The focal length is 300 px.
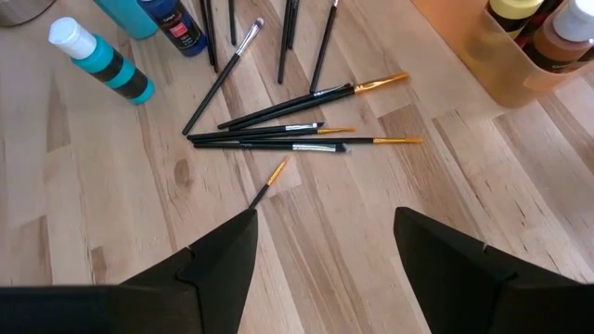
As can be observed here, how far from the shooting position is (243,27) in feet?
1.12

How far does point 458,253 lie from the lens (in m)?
0.07

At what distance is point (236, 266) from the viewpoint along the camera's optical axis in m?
0.08

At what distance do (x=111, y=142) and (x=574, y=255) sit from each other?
44.0 centimetres

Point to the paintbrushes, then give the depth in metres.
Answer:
(297,131), 0.292 metres

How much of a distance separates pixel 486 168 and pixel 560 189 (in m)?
0.06

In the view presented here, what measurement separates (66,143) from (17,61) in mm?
155

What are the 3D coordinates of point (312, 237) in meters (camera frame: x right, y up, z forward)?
(0.008, -0.062, 0.265)

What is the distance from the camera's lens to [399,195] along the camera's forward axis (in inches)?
10.36

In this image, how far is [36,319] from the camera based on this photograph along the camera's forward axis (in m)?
0.04

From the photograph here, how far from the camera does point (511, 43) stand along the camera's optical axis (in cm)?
21.7

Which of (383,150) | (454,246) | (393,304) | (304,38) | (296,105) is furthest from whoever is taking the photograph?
(304,38)

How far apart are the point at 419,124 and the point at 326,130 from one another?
8.7 centimetres

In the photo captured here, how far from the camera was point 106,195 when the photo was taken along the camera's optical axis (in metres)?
0.31

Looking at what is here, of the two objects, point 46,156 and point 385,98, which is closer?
point 385,98

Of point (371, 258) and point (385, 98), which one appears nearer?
point (371, 258)

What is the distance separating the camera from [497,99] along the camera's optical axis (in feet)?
0.88

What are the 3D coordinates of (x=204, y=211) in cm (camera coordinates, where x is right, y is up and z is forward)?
(-9.5, -4.3, 28.8)
